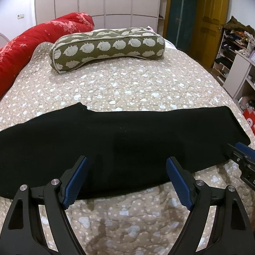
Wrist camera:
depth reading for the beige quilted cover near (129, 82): 28 cm
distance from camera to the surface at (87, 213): 11 cm
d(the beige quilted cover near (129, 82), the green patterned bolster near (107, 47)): 15 cm
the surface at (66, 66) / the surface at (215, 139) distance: 42 cm
